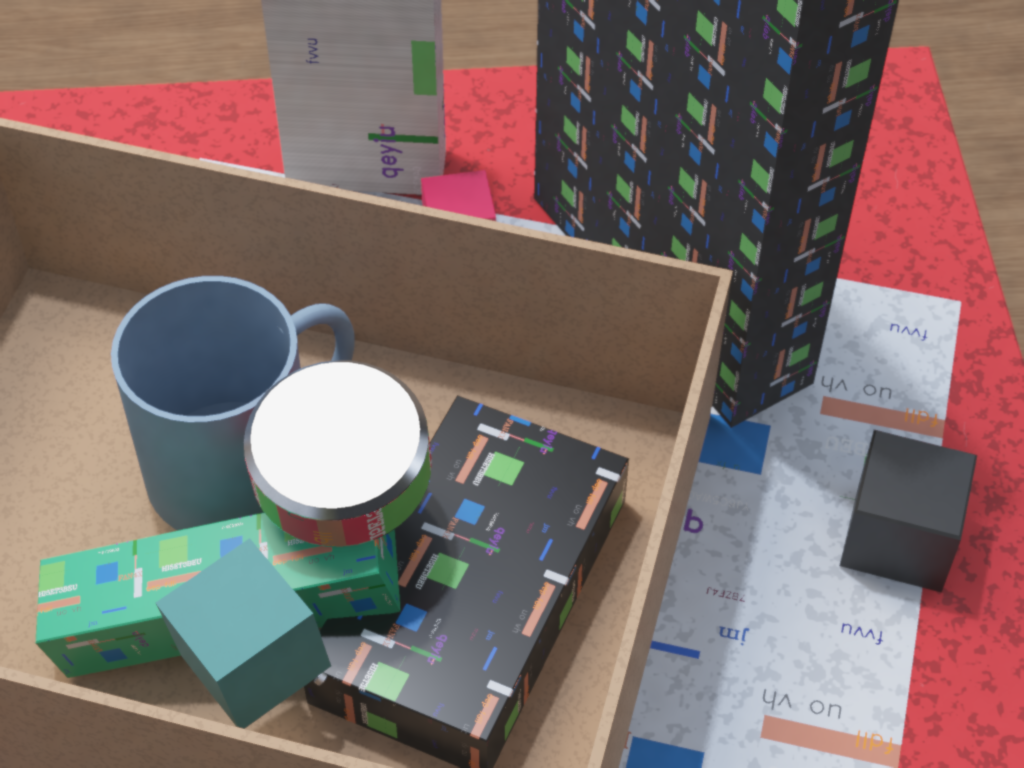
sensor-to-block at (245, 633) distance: 79.7 cm
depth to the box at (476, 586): 89.8 cm
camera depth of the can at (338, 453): 85.4 cm
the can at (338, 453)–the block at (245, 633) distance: 10.0 cm
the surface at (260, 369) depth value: 97.9 cm
